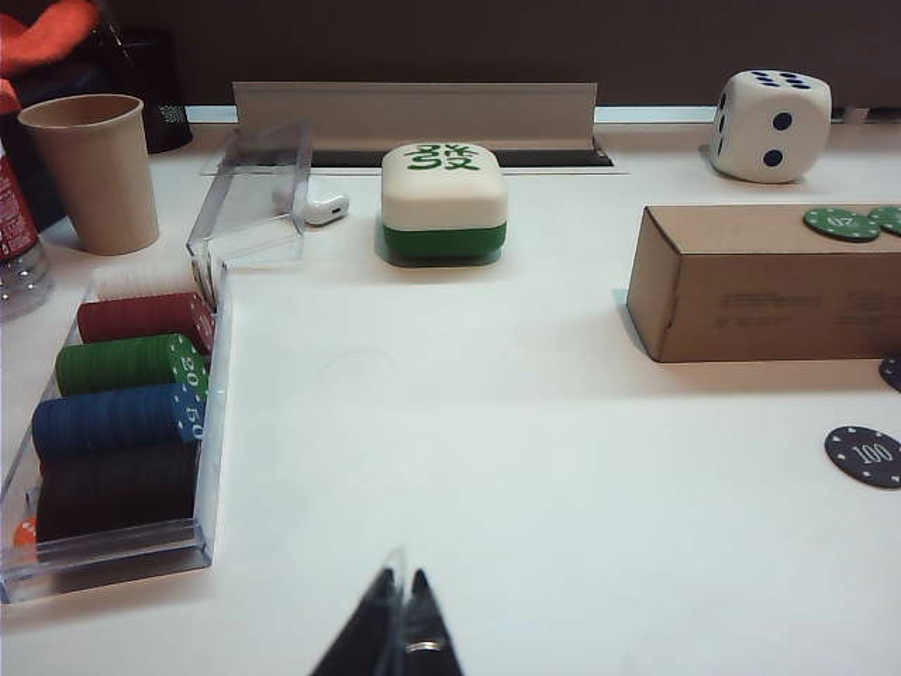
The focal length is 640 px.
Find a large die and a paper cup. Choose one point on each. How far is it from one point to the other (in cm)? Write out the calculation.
Large die: at (775, 113), depth ≈ 55.4 cm
Paper cup: at (89, 137), depth ≈ 40.4 cm
Offset across the image ≈ 50.8 cm
Depth offset = 55.4 - 40.4 = 15.0 cm
Straight-line distance = √(offset across the image² + depth offset²) = √(50.8² + 15.0²) = 53.0 cm
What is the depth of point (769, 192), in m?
0.572
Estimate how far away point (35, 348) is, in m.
0.365
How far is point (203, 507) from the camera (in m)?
0.246
